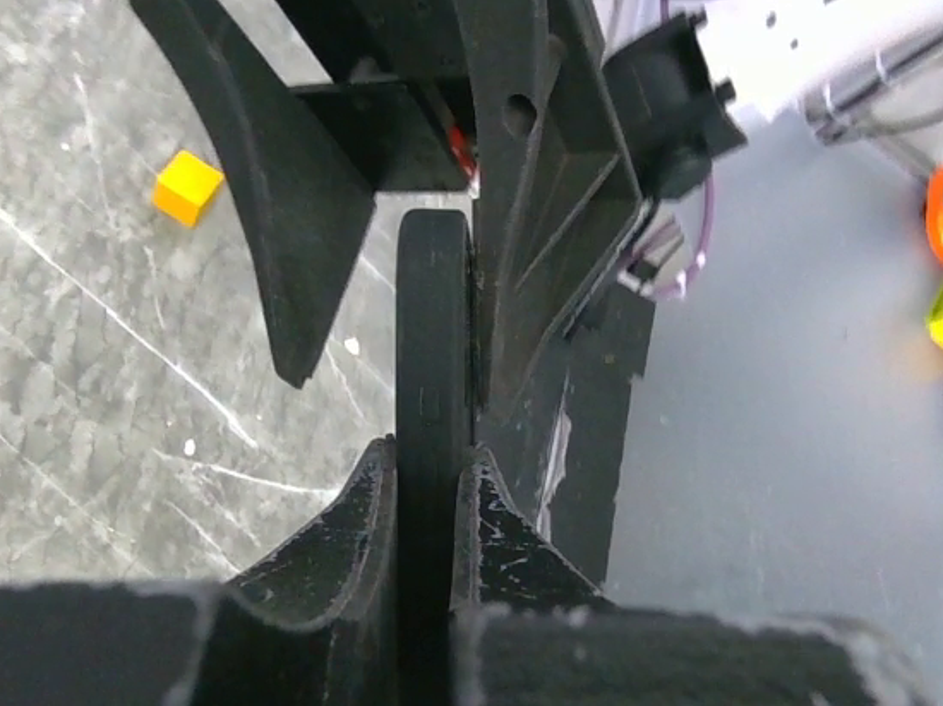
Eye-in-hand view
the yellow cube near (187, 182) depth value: 0.382 metres.
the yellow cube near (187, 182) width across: 0.027 metres.
